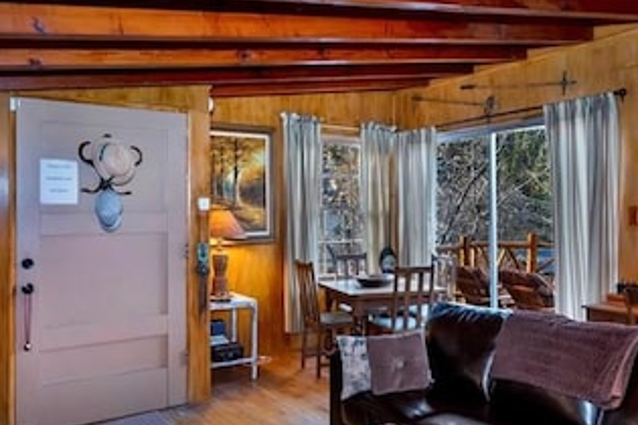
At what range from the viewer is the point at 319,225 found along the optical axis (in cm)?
576

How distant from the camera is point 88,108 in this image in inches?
160

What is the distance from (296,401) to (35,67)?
2.79 m

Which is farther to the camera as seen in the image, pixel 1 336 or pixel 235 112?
pixel 235 112

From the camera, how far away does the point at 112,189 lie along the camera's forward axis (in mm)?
4112

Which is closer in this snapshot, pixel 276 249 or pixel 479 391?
pixel 479 391

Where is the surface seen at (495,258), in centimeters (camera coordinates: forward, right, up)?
(542, 163, -42)

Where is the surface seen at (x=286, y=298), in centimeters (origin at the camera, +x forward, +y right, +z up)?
(567, -29, -81)

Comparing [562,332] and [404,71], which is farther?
[404,71]

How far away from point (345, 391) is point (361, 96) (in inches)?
144

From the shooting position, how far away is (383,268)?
5.64 meters

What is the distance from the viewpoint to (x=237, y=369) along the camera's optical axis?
5258 millimetres

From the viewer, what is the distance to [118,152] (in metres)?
4.09

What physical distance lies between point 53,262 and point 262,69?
1923mm

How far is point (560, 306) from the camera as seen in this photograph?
4.49 m

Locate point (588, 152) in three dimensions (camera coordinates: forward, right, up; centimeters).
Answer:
(426, 198, 44)

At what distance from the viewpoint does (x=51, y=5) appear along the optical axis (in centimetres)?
248

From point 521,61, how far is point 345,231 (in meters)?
2.39

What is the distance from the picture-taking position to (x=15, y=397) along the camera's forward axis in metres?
3.84

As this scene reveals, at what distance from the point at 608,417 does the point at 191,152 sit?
3.21 meters

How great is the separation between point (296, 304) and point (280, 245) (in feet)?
1.90

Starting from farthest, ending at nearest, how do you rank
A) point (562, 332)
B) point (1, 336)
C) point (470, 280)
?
1. point (470, 280)
2. point (1, 336)
3. point (562, 332)

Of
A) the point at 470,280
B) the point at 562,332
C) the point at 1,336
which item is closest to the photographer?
the point at 562,332
